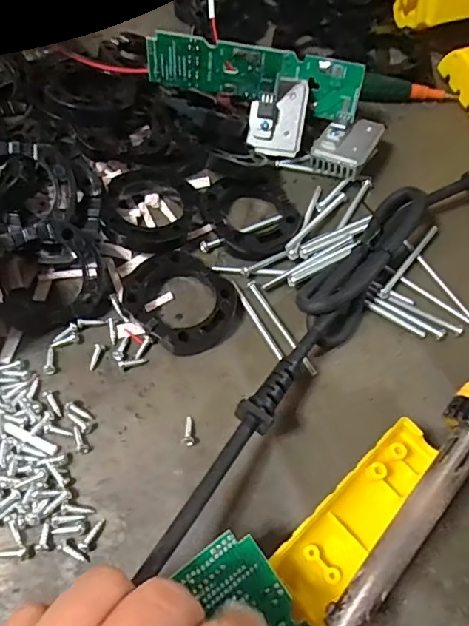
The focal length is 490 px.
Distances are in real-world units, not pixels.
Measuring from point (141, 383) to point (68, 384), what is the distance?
0.036 metres

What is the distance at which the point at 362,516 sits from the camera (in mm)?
210

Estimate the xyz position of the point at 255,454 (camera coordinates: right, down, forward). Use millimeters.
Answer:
(10, 67, 232)

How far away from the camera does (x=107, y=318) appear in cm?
25.9

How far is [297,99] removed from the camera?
0.992ft

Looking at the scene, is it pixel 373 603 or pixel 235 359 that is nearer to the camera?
pixel 373 603

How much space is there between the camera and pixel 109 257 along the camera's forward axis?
0.910 ft

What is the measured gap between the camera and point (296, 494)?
0.226 metres

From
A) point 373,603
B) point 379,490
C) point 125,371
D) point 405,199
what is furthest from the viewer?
point 405,199

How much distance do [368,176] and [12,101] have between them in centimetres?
23.2

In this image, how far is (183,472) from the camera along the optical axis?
0.753ft

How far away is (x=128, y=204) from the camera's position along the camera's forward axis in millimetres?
299

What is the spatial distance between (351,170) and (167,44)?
0.128m

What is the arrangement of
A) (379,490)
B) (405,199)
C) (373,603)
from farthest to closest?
(405,199) → (379,490) → (373,603)

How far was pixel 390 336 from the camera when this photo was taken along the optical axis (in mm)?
269

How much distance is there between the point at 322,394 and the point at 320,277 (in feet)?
0.201

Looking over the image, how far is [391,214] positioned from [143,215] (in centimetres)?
14.4

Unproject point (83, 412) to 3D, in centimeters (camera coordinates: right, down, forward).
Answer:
(-7.2, 4.8, 23.6)

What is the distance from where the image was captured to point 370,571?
17.4 centimetres

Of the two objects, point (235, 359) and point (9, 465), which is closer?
point (9, 465)

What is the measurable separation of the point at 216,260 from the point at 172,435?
0.103 meters

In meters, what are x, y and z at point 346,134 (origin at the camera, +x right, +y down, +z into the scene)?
(0.070, -0.111, 0.307)

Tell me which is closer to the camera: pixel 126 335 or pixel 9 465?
pixel 9 465
